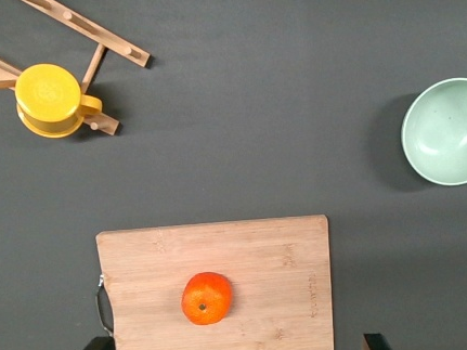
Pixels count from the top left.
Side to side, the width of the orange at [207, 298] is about 6.9 cm.
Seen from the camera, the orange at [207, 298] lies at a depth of 56.1 cm.
